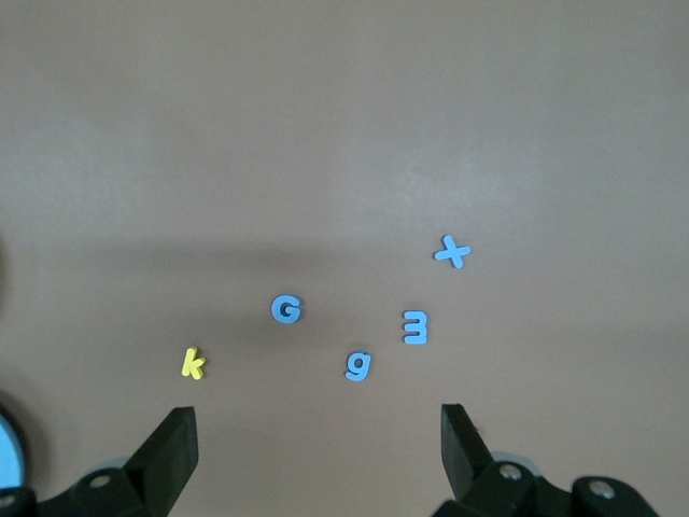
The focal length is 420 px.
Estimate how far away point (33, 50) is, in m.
0.445
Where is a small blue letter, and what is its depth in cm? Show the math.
Pixel: (285, 309)
Edge pixels: (286, 294), (286, 323)
Size in the image = 323 - 294 = 29 px
Real size ≈ 3.2 cm
Depth = focal length · real size / size in the image = 420 · 3.2 / 29 = 46.3 cm
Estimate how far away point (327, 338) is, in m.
0.468
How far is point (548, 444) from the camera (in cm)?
47.1
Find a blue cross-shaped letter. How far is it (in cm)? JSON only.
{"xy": [450, 252], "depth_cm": 44.7}
